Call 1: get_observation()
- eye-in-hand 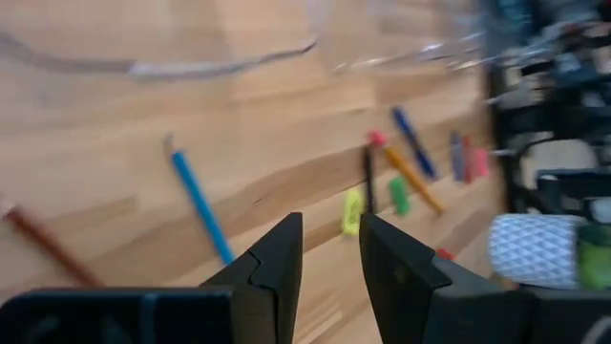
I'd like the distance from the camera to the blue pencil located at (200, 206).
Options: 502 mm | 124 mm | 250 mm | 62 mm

250 mm

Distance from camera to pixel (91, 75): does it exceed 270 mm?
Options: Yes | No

No

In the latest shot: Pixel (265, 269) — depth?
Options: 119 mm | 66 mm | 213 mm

66 mm

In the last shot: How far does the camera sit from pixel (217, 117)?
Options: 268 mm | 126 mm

268 mm

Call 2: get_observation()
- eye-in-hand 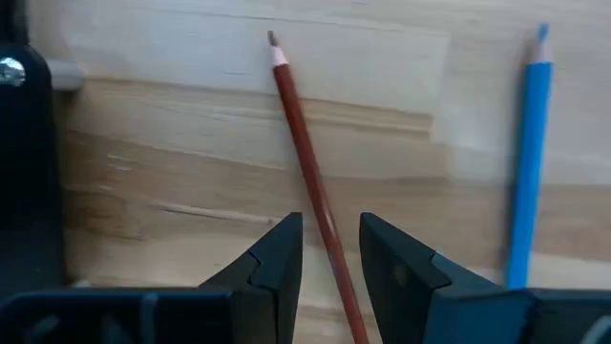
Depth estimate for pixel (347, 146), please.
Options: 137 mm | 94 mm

137 mm

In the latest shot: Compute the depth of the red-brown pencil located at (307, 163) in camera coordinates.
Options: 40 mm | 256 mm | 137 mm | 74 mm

137 mm

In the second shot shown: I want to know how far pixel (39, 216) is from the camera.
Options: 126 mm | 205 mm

126 mm

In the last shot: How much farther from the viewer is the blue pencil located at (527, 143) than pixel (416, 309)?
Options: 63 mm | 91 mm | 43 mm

63 mm

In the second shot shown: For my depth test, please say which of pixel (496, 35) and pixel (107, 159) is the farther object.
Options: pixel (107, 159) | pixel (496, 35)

pixel (107, 159)

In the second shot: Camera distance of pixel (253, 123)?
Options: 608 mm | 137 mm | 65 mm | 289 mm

137 mm

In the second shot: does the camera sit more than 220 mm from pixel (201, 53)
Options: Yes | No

No

